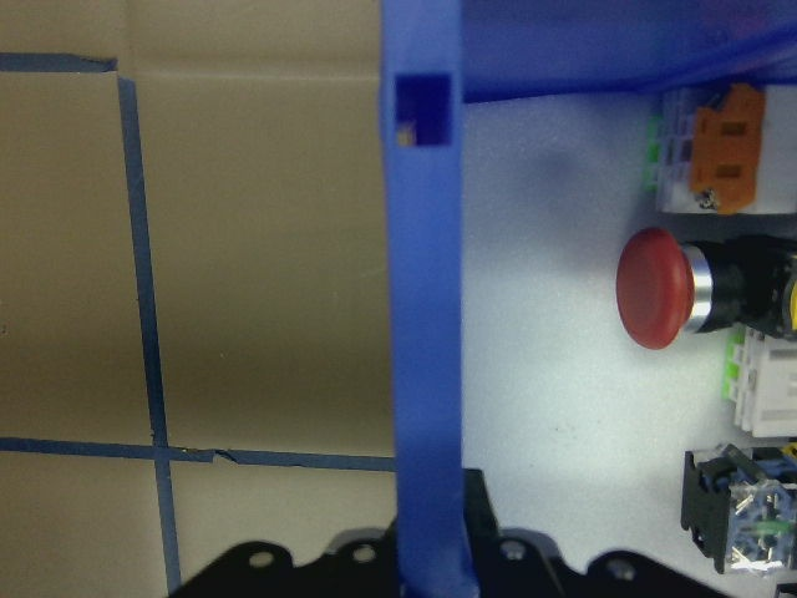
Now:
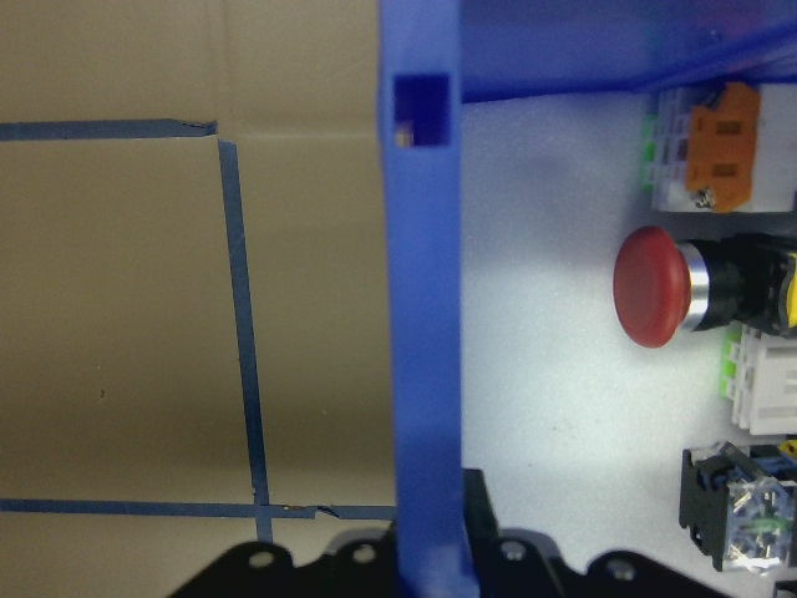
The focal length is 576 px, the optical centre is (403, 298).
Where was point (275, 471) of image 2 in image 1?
[174, 413]
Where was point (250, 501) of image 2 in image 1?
[149, 442]
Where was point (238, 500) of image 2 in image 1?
[137, 441]
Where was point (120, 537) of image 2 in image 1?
[21, 475]
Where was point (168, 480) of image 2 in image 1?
[68, 419]
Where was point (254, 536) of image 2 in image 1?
[153, 478]
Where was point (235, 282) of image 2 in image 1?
[134, 221]
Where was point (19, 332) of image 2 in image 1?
out of view
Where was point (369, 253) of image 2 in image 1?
[266, 197]
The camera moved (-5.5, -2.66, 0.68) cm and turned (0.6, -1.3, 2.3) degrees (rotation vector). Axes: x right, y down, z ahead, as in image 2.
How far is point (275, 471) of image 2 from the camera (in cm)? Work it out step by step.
Same point in image 1: (174, 413)
Lens distortion: small
With the camera's turn undone = (174, 413) rotated by (-0.6, 1.3, -2.3) degrees = (193, 427)
Shift in x = 193 - 275 = -82 px
Pixels from centre = 193 - 403 = -210 px
Depth = (focal length * move right - pixels from centre * move ahead) / shift = (576 * (-5.5) - (-210) * 0.68) / (-82) = (-3168 - (-142.8)) / (-82) = -3025.2 / (-82) = 36.9 cm
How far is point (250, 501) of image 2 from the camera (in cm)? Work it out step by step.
Same point in image 1: (149, 442)
Lens distortion: small
With the camera's turn undone = (149, 442) rotated by (-0.6, 1.3, -2.3) degrees = (170, 457)
Shift in x = 170 - 250 = -80 px
Pixels from centre = 170 - 403 = -233 px
Depth = (focal length * move right - pixels from centre * move ahead) / shift = (576 * (-5.5) - (-233) * 0.68) / (-80) = (-3168 - (-158.44)) / (-80) = -3009.56 / (-80) = 37.6 cm
